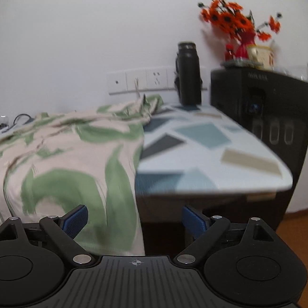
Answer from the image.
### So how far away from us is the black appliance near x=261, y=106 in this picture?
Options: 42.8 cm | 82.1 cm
42.8 cm

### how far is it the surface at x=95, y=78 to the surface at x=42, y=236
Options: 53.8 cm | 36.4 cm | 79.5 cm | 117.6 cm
79.5 cm

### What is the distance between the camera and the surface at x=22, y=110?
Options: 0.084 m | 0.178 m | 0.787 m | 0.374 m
0.787 m

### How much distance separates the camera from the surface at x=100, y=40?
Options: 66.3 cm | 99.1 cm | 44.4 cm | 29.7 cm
66.3 cm

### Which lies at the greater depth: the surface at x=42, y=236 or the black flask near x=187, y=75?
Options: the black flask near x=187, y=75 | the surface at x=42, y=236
the black flask near x=187, y=75

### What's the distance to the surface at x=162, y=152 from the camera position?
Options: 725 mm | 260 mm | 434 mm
260 mm

